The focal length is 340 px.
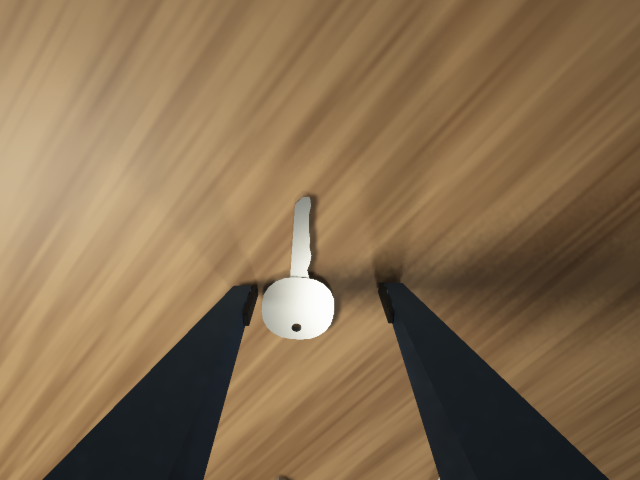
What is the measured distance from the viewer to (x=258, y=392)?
149 millimetres

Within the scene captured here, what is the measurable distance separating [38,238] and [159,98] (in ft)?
0.223

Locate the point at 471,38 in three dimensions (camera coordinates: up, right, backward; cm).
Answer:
(6.1, 4.6, -10.2)

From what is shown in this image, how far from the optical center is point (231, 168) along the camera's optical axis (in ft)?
0.374

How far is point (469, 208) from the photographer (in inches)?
4.79

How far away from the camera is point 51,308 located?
0.131m

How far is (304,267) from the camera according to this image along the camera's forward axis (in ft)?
0.411

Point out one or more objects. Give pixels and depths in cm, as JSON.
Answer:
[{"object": "key", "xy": [298, 289], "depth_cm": 12.8}]

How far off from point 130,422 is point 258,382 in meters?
0.086

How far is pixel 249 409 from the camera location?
153 mm

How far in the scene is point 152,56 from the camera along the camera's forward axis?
0.101 meters

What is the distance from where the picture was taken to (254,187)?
11.6cm

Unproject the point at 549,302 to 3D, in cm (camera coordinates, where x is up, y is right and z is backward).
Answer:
(-2.5, 9.3, -13.7)
